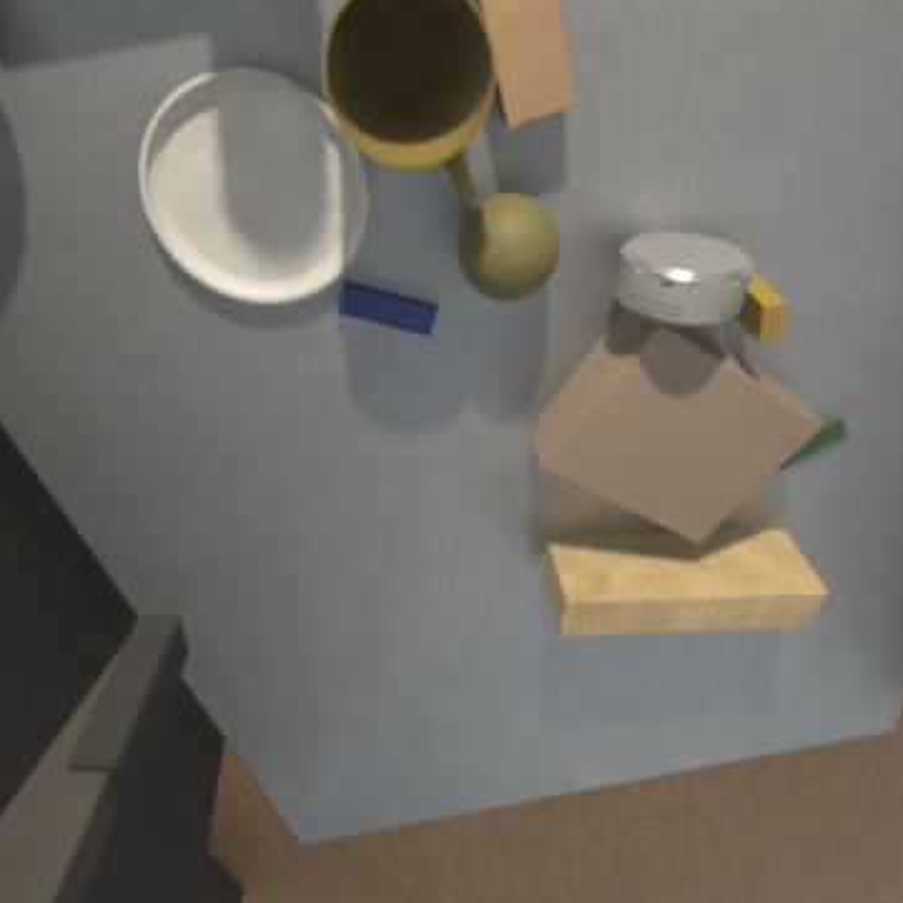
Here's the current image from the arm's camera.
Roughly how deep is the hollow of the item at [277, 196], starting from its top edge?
0.9 centimeters
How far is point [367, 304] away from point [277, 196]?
9.0 centimeters
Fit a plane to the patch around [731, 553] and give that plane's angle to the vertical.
0°
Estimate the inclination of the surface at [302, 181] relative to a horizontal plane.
0°
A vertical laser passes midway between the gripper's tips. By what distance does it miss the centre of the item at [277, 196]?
11.3 centimeters
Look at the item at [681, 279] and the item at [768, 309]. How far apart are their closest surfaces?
1.2 centimeters
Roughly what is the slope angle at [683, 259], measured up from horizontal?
90°
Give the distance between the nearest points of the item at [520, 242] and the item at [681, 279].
4.3 centimeters
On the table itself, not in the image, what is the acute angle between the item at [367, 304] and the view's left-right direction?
18°
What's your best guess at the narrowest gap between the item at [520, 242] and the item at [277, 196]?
6.1 centimeters
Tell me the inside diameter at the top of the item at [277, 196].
13.5 centimeters
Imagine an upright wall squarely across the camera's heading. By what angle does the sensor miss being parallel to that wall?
55°
